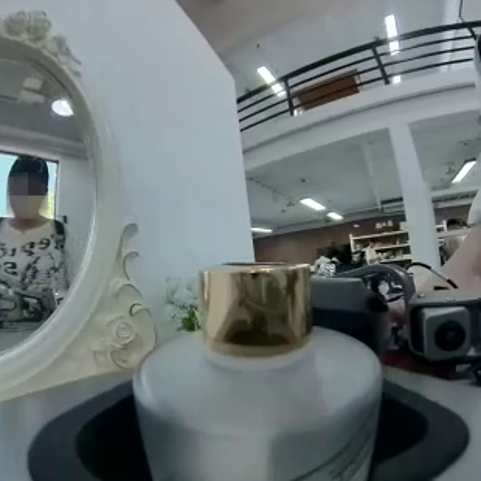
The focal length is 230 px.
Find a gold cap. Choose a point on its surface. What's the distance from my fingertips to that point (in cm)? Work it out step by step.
Where the fingertips would meet: at (274, 358), depth ≈ 11.0 cm
Gold cap: at (255, 309), depth ≈ 7.5 cm
Forward = object depth - fingertip depth = 7.5 - 11.0 = -3.5 cm
Right of the fingertips ≈ -0.9 cm
Down from the fingertips ≈ -3.4 cm
Distance = √(forward² + right² + down²) = √((-3.5)² + (-0.9)² + (-3.4)²) = 5.0 cm
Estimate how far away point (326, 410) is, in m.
0.062
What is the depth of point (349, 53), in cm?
253.5
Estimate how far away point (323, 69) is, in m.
2.841
